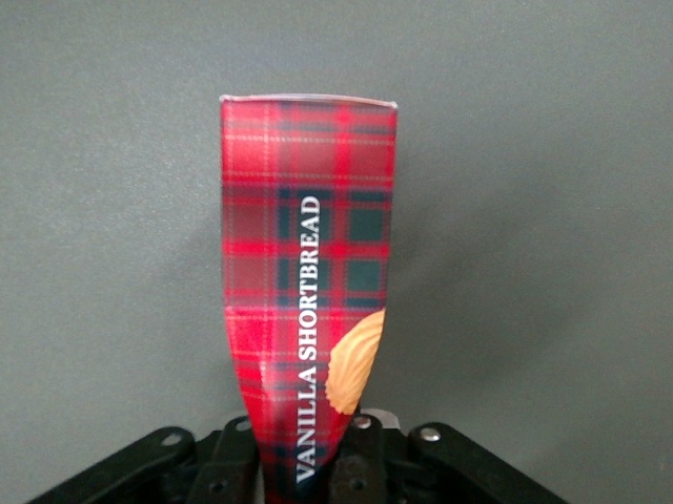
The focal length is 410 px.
Relative to the camera, is the tartan box near (307, 314) nearer than pixel (168, 245)?
Answer:
yes
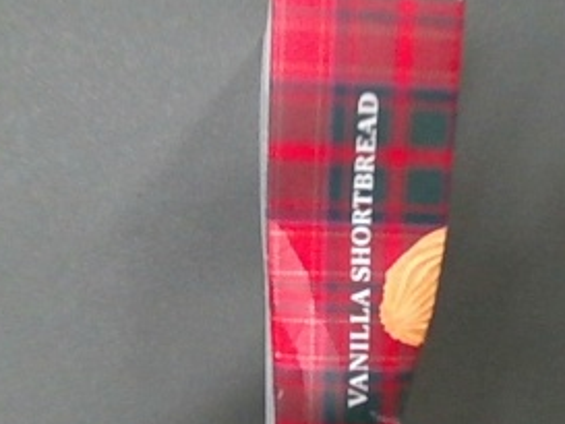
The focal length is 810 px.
Relative to the camera, is pixel (143, 406) nearer than the box near (357, 358)?
Answer:
no
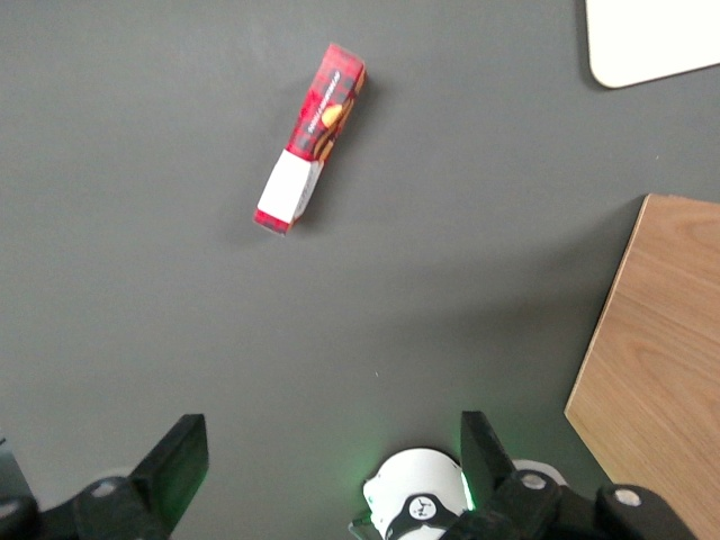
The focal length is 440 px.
Relative to the camera, is pixel (641, 379) nearer than pixel (102, 379)?
Answer:
yes
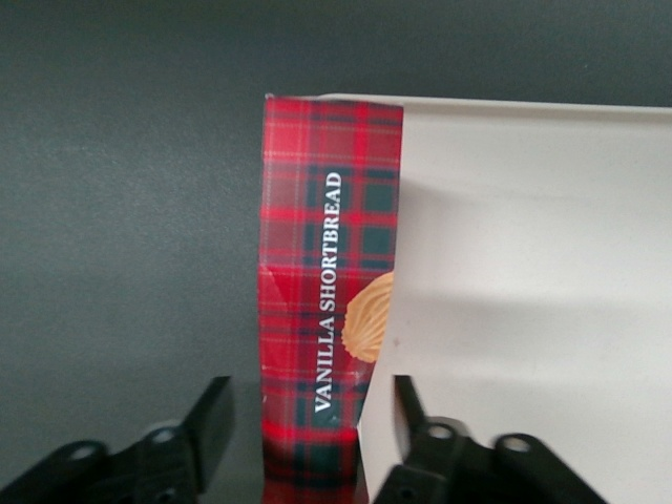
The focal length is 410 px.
Relative to the camera, is pixel (509, 74) nearer than the red cookie box near (320, 273)?
Answer:
no
